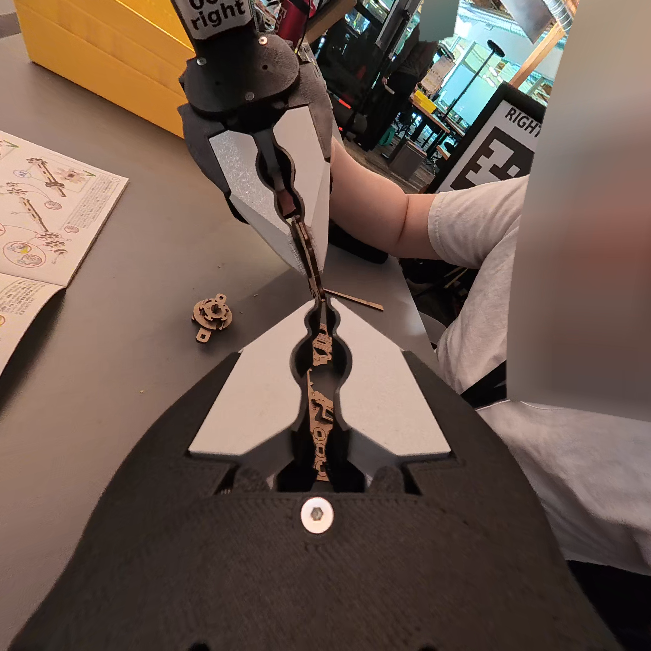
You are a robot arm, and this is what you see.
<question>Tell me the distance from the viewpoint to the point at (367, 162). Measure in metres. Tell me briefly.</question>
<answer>About 3.515 metres.</answer>
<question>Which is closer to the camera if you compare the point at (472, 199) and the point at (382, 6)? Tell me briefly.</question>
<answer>It's the point at (472, 199).</answer>
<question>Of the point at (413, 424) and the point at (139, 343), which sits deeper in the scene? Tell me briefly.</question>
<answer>The point at (139, 343) is the more distant one.</answer>
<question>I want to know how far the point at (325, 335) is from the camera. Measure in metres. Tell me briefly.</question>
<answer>Close to 0.295 metres.</answer>
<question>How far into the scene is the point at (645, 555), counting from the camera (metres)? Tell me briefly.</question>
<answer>That's 0.202 metres.</answer>
